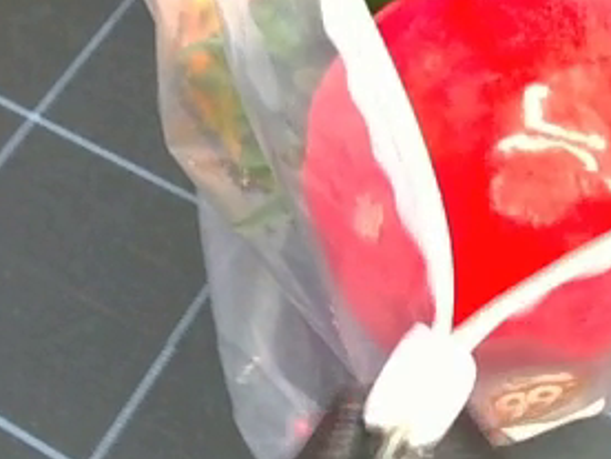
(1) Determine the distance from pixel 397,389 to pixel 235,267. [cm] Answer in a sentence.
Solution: A straight line from pixel 397,389 to pixel 235,267 would be 21.7 centimetres long.
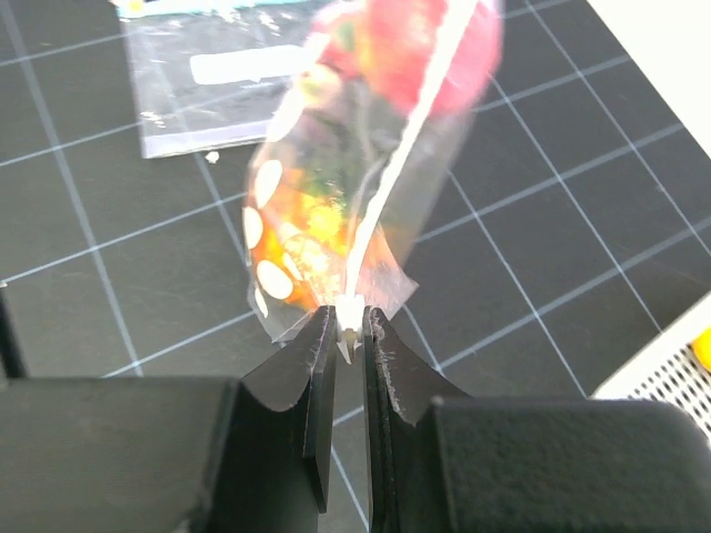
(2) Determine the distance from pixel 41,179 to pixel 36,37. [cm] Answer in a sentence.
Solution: A straight line from pixel 41,179 to pixel 36,37 would be 15.3 centimetres long.
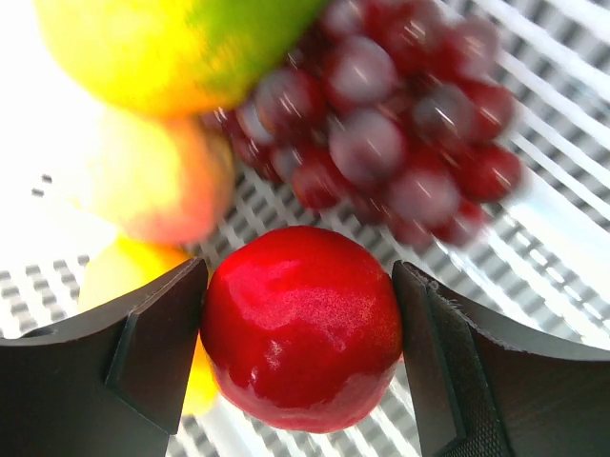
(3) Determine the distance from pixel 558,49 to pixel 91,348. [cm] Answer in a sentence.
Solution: A straight line from pixel 558,49 to pixel 91,348 would be 15.7 centimetres long.
